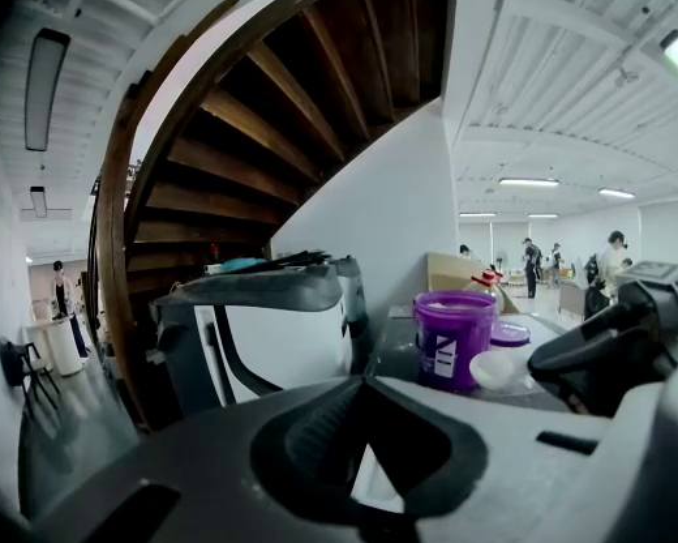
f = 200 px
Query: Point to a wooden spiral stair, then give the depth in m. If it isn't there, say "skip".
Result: (250, 115), 0.84m
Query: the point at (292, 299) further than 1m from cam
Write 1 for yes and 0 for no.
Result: 0
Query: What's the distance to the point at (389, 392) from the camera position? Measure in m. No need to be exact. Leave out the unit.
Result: 0.08
